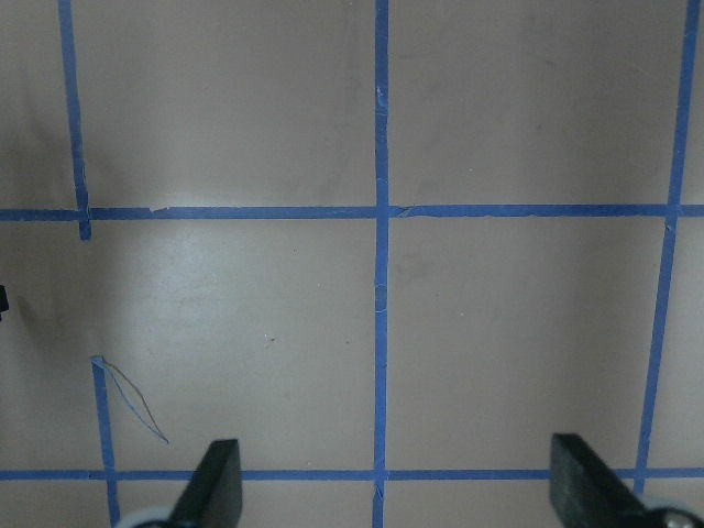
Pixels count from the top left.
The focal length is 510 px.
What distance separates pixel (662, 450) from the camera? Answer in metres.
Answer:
Around 0.460 metres.
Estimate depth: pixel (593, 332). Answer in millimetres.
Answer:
Maybe 438 millimetres.
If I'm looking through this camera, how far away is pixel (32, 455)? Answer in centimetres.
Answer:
46.3 centimetres from the camera.
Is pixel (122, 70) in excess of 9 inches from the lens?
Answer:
yes
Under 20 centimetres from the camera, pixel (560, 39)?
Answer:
no
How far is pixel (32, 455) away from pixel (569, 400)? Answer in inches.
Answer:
Just about 19.1 inches.
